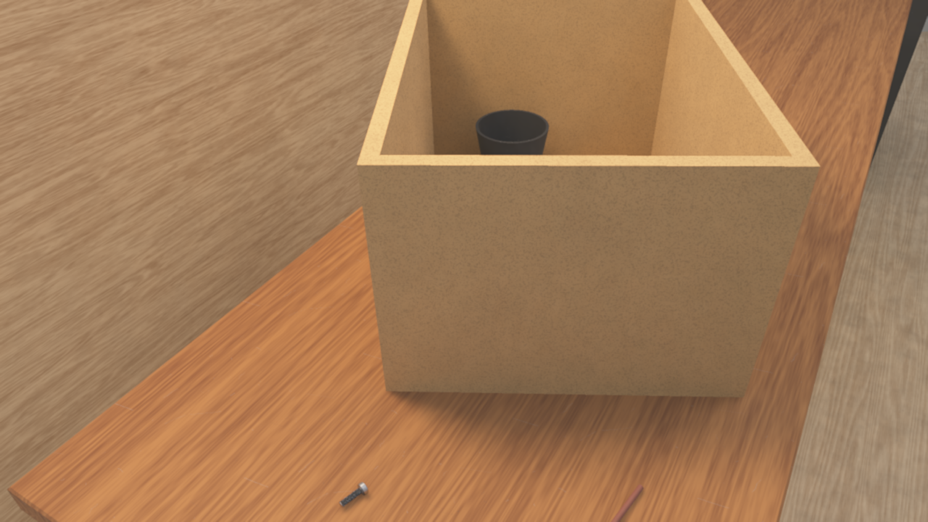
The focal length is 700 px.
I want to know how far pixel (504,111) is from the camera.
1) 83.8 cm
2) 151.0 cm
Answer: 1
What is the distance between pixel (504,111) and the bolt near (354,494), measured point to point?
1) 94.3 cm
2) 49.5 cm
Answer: 2
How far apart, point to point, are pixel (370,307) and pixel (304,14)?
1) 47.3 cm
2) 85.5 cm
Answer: 1
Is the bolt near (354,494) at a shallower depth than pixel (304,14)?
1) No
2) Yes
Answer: 2
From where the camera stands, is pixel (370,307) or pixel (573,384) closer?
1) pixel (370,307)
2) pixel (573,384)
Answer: 2
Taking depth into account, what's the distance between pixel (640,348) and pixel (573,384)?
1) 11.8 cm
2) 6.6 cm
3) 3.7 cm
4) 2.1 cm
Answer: 2
